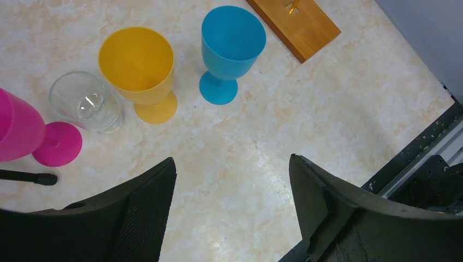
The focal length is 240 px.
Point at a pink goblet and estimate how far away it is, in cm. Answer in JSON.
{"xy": [52, 140], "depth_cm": 37.8}
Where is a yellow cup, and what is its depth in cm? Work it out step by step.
Position in the image: (135, 57)
Edge pixels: (120, 93), (172, 49)
Apparent size = √((172 - 120)² + (93 - 49)²) = 68 px
Actual size ≈ 8.1 cm
Depth = focal length · actual size / apparent size = 240 · 8.1 / 68 = 28.6 cm
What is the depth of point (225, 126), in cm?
44.3
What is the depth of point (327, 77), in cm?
50.7
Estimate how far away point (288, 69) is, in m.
0.494
